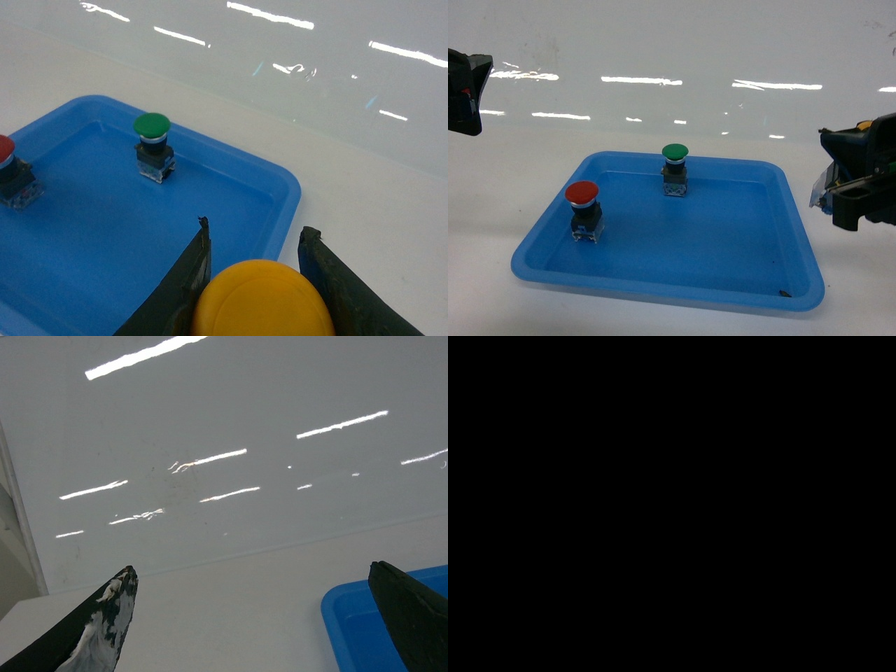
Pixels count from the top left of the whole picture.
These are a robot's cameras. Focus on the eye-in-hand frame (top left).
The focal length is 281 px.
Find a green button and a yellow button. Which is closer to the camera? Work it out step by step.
Green button: at (152, 144), depth: about 29.1 cm
Yellow button: at (262, 302), depth: about 6.9 cm
Depths: 6.9 < 29.1
Answer: yellow button
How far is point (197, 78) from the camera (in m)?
0.50
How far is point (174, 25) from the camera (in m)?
0.48
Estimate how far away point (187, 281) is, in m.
0.07
